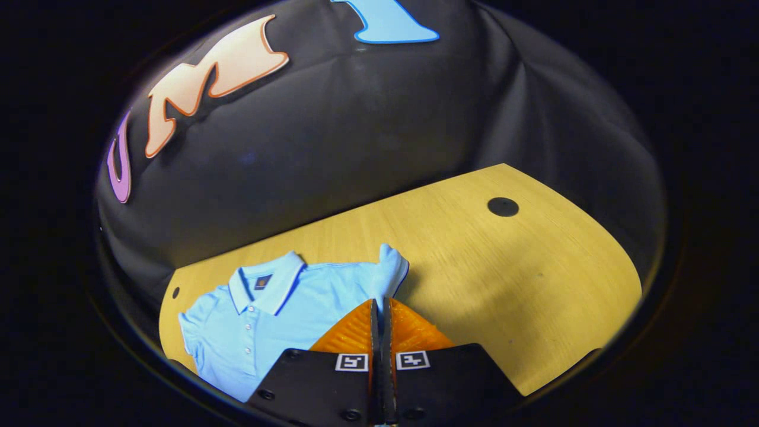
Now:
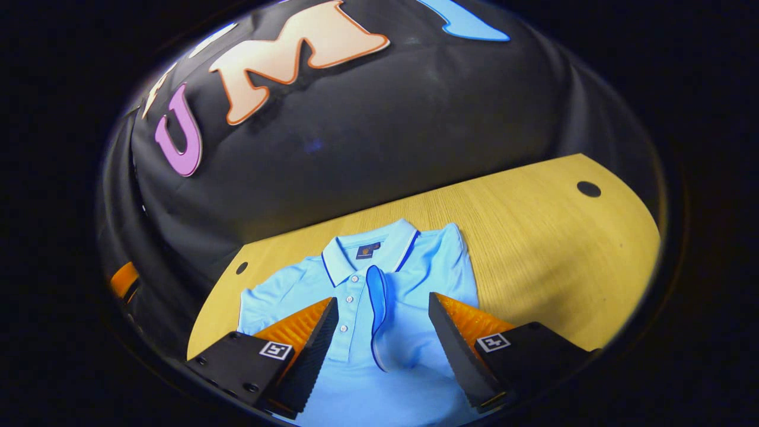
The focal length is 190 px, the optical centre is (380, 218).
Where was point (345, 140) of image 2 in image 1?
[238, 171]
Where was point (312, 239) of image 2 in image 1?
[225, 267]
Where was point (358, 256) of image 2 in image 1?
[256, 287]
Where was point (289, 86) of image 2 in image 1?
[190, 118]
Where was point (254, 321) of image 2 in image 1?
[192, 341]
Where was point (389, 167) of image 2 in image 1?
[280, 195]
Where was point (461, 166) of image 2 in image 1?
[355, 189]
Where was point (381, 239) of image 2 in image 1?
[273, 271]
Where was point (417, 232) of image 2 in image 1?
[303, 266]
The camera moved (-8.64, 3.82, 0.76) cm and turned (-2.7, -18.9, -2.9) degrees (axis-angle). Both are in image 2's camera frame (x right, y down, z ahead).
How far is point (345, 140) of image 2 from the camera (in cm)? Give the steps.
In image 1: (238, 171)
Lens distortion: too large to triangulate
Depth by eye ≈ 30.6 cm
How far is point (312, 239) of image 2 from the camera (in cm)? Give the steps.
In image 1: (225, 267)
Lens distortion: too large to triangulate
Depth by eye ≈ 40.5 cm
